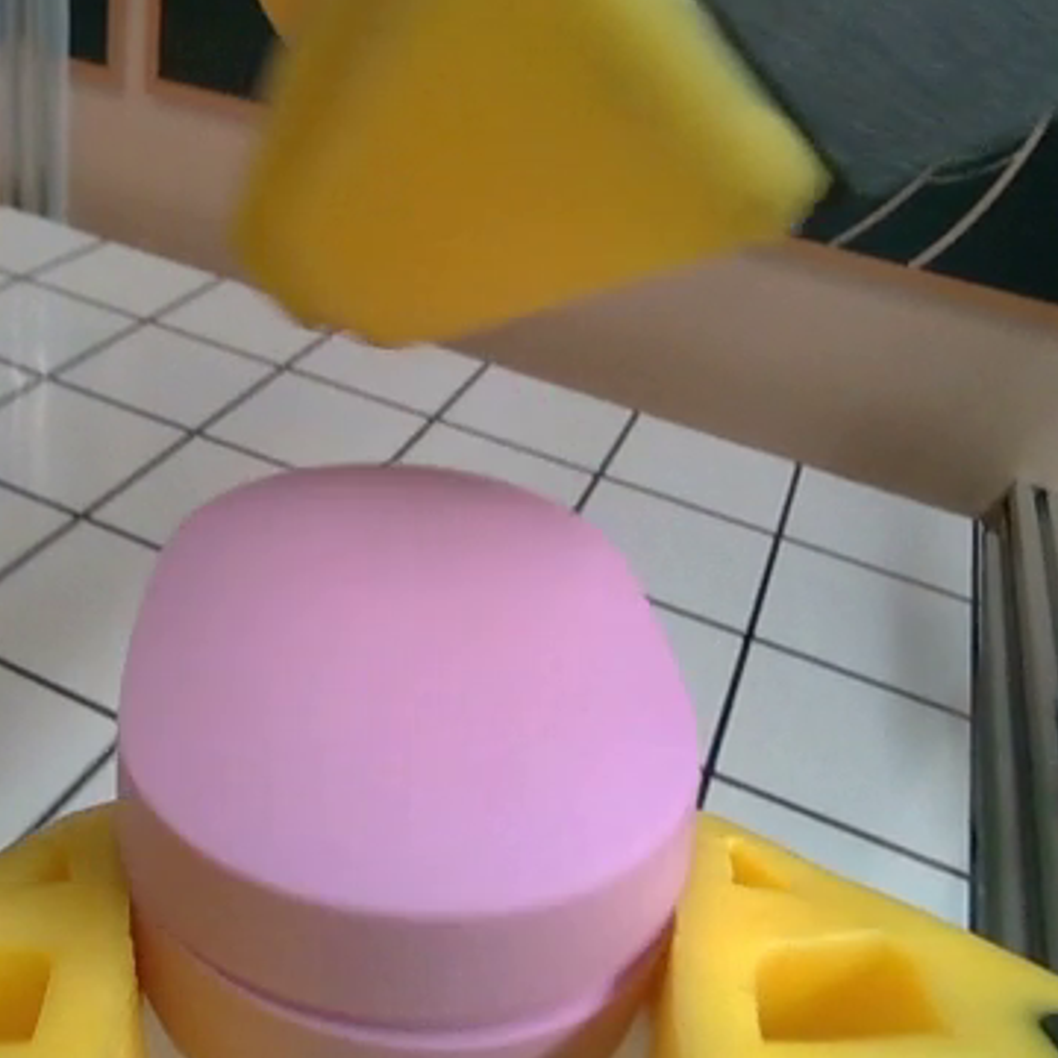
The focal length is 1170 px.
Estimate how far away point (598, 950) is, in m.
0.07
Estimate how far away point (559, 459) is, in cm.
65.6
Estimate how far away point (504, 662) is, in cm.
7.5
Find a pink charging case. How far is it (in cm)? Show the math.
Position in the image: (409, 753)
Edges: (119, 812), (692, 812)
Apparent size = 692 − 119 = 573 px
Physical size ≈ 3.4 cm
Depth = focal length × physical size ÷ apparent size = 1170 × 3.4 ÷ 573 = 6.9 cm
